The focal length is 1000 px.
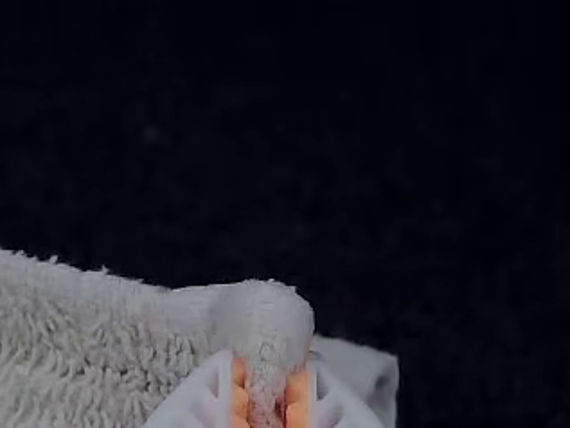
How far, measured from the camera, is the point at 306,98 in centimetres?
20.8

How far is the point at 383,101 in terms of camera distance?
0.207 meters

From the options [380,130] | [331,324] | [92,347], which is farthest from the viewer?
[380,130]

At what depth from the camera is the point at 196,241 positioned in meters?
0.190

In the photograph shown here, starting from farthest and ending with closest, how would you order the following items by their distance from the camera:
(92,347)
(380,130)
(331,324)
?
(380,130), (331,324), (92,347)

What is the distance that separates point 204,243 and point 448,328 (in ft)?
0.160

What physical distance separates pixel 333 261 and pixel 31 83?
79mm

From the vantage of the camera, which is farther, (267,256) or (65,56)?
(65,56)

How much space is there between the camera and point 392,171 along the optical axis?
198mm

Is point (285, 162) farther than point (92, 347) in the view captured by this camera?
Yes

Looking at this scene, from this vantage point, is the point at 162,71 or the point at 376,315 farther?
the point at 162,71

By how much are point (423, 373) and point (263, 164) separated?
5.4cm

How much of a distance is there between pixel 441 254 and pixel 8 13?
11.5 cm

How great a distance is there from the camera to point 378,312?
181 millimetres

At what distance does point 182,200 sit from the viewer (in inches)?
7.67

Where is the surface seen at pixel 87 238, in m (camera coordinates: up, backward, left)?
(-0.005, -0.191, 0.038)

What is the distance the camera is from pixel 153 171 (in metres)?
0.199

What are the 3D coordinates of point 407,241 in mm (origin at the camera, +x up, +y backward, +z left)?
(-5, -189, -23)

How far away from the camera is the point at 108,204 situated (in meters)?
0.194

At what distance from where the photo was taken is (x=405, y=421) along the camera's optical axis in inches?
6.68

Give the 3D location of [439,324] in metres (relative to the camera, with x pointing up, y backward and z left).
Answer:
(-0.020, -0.180, -0.028)
